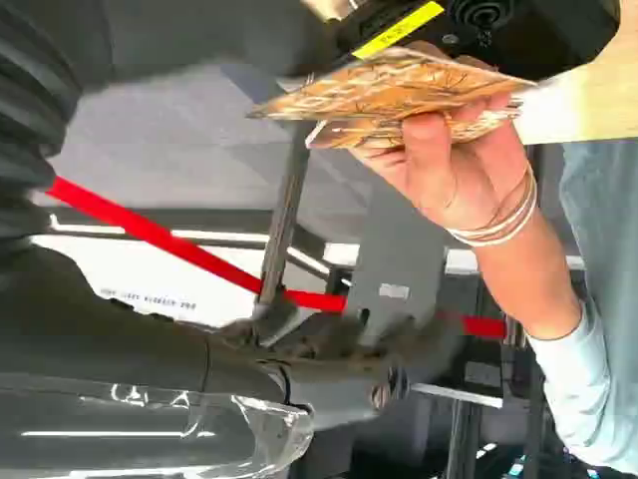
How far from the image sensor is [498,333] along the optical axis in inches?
44.50

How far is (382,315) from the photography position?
93.8 cm

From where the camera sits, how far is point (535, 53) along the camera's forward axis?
0.980 ft

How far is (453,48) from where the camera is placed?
305 millimetres

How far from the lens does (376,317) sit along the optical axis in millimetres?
938

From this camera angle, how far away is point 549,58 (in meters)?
0.303
